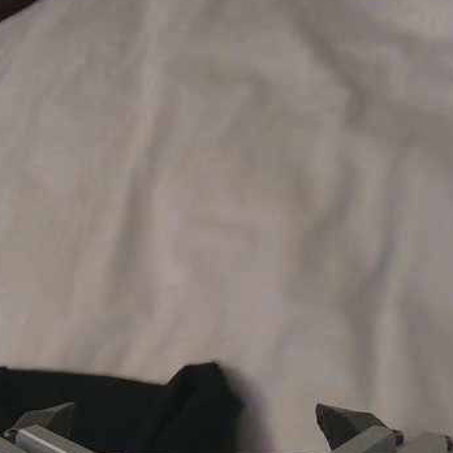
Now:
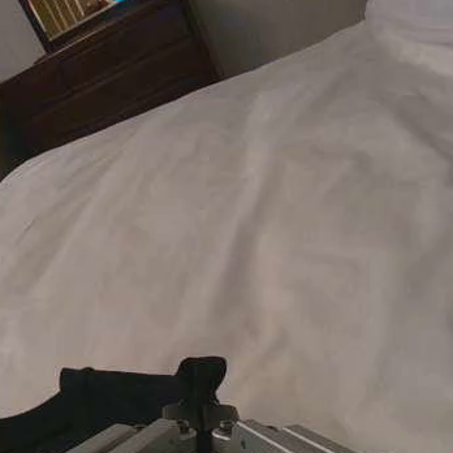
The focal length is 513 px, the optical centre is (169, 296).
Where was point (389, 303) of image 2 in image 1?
[284, 282]
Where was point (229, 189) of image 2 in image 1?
[123, 122]
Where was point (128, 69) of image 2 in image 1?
out of view
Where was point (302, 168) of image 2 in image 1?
[197, 97]
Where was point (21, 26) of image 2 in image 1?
out of view
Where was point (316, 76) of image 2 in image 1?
out of view
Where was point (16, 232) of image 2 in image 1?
out of view
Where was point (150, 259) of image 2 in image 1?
[42, 218]
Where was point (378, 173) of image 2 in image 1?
[276, 106]
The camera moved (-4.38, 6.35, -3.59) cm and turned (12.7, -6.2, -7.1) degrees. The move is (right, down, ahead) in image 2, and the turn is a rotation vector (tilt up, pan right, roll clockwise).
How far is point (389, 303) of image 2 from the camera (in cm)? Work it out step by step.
Same point in image 1: (284, 282)
Lens distortion: small
With the camera's turn undone = (284, 282) rotated by (-12.7, 6.2, 7.1) degrees = (341, 417)
Disparity in y = 417 - 303 = 114 px
Pixels from centre = 417 - 296 = 121 px
Depth = (focal length · move down - pixels from centre · move ahead) / disparity = (513 · 6.35 - 121 · (-3.59)) / 114 = (3257.55 - (-434.39)) / 114 = 3691.94 / 114 = 32.4 cm
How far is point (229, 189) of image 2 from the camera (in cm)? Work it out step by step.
Same point in image 1: (123, 122)
Lens distortion: small
With the camera's turn undone = (123, 122) rotated by (-12.7, 6.2, 7.1) degrees = (194, 241)
Disparity in y = 241 - 189 = 52 px
Pixels from centre = 241 - 296 = -55 px
Depth = (focal length · move down - pixels from centre · move ahead) / disparity = (513 · 6.35 - (-55) · (-3.59)) / 52 = (3257.55 - 197.45) / 52 = 3060.1 / 52 = 58.8 cm
